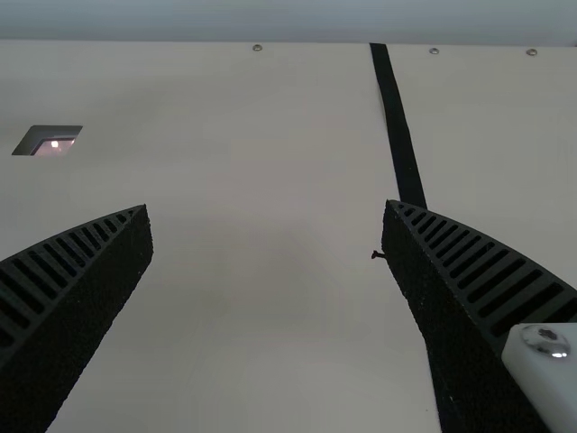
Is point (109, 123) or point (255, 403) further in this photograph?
point (109, 123)

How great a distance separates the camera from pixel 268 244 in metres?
0.312

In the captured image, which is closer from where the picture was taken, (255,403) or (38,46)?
(255,403)

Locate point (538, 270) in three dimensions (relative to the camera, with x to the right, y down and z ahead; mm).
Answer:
(55, 12, 77)

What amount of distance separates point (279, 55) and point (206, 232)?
12.25 inches

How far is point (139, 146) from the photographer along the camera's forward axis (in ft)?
1.283

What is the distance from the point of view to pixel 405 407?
23.5 centimetres

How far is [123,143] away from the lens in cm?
39.5

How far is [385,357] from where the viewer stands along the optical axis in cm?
25.4

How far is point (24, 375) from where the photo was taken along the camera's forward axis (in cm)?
6.5

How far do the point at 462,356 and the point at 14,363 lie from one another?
87 mm

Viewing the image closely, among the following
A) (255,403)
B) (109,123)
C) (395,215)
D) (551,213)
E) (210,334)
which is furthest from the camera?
(109,123)

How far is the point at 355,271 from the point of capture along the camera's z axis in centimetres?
29.6

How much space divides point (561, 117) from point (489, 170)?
14.6cm

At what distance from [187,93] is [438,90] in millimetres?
319

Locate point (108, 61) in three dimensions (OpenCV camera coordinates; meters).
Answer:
(-0.257, -0.219, 0.499)

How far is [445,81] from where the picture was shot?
1.509ft

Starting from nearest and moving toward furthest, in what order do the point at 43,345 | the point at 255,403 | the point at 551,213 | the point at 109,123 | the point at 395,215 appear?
1. the point at 43,345
2. the point at 395,215
3. the point at 255,403
4. the point at 551,213
5. the point at 109,123

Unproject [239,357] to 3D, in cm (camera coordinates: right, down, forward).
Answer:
(-3.6, 10.2, 25.4)

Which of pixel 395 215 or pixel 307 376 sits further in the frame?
pixel 307 376

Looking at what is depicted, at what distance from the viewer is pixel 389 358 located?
25.4cm

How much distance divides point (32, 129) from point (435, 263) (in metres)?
0.483

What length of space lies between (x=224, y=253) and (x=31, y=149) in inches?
10.63
